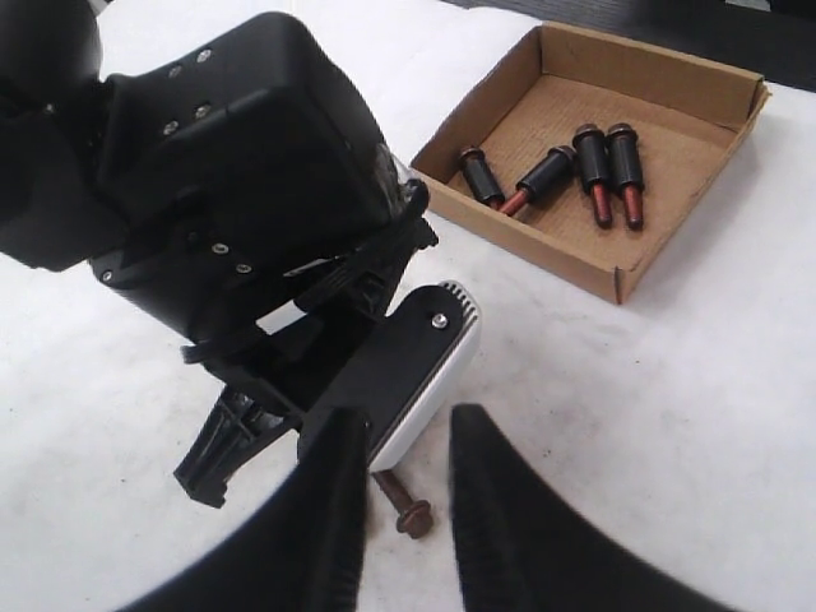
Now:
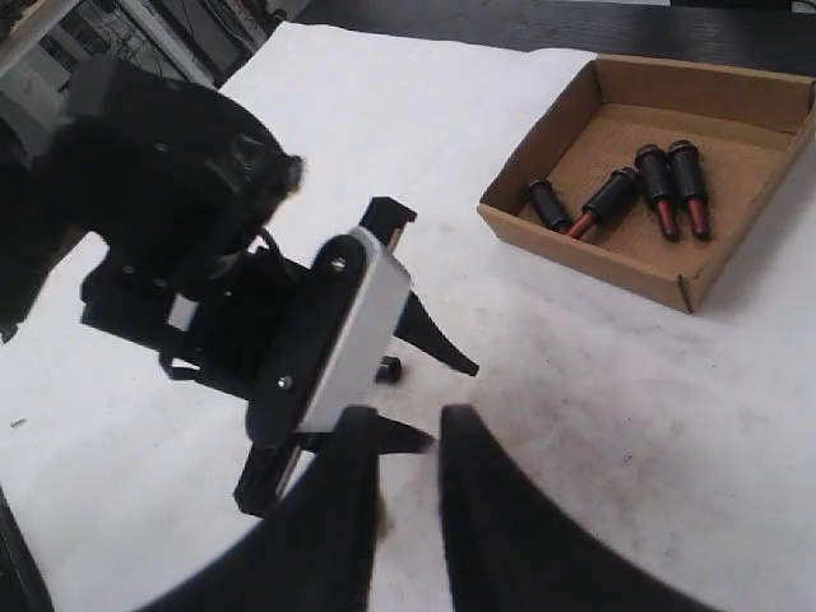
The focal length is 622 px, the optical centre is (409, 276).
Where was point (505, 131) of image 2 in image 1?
[438, 92]
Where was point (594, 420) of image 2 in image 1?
[514, 410]
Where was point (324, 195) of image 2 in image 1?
hidden
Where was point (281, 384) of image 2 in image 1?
moved
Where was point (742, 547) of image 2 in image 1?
[655, 551]
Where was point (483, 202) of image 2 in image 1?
[413, 166]
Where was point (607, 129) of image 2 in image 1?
[546, 102]
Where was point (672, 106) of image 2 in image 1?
[614, 86]
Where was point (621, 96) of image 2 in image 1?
[563, 68]
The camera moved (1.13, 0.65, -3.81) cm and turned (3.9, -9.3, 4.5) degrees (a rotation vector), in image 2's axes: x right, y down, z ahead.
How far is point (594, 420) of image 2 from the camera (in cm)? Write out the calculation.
Match in image 1: (514, 410)
Lens distortion: small
Without the rotation = (514, 410) rotated by (-3.9, 9.3, -4.5) degrees = (637, 449)
Parallax in x = 637 - 594 = 43 px
Pixels from centre = 637 - 409 = 228 px
Depth = (focal length · move right - pixels from centre · move ahead) / parallax = (622 · 1.13 - 228 · (-3.81)) / 43 = (702.86 - (-868.68)) / 43 = 1571.54 / 43 = 36.5 cm
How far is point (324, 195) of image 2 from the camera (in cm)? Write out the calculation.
Match in image 1: hidden, so can't triangulate
Estimated depth ≈ 59.6 cm
